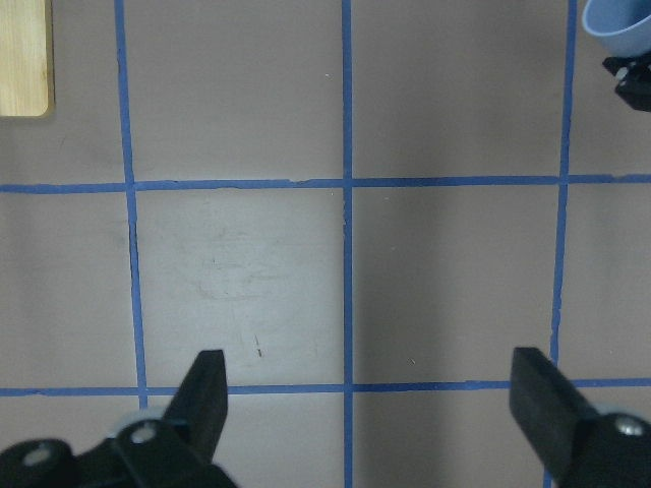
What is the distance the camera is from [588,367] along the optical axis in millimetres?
541

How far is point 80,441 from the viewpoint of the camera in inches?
21.26

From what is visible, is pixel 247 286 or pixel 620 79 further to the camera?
pixel 247 286

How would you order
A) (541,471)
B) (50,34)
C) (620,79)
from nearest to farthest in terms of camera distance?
1. (620,79)
2. (50,34)
3. (541,471)

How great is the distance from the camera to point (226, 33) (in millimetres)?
506

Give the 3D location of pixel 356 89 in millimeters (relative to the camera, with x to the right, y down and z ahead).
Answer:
(31, -170, 514)

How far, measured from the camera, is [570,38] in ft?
1.696

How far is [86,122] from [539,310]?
0.544 meters

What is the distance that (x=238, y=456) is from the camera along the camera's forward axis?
0.542 metres

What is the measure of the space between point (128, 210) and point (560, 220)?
0.482 m

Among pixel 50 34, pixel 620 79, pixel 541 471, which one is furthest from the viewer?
pixel 541 471

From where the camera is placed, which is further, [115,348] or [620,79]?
[115,348]

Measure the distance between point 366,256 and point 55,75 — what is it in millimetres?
389

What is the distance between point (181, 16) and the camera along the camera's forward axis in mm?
504

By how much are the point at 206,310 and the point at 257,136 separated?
0.202 m

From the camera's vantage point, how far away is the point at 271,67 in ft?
1.673

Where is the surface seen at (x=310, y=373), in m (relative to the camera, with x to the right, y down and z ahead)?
(-0.020, 0.145, 0.536)

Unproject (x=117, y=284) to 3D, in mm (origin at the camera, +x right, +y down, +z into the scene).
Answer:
(-235, 43, 526)

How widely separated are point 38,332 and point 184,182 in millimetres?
238

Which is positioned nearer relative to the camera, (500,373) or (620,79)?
(620,79)

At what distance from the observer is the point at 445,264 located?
1.739ft

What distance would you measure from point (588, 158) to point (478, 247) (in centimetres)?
15.7

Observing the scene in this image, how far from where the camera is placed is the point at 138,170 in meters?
0.517
